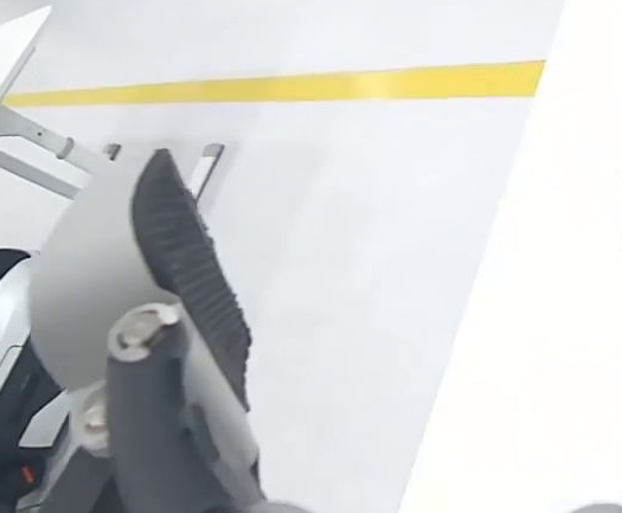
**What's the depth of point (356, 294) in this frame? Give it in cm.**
132.8 cm or so.

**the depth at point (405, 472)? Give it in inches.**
Looks like 43.1 in.

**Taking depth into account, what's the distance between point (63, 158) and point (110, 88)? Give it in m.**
About 1.197 m, straight-line.

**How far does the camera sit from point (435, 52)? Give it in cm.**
Estimated at 143.1 cm.

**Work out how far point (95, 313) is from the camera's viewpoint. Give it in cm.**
About 10.2 cm.

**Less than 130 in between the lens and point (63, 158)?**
yes

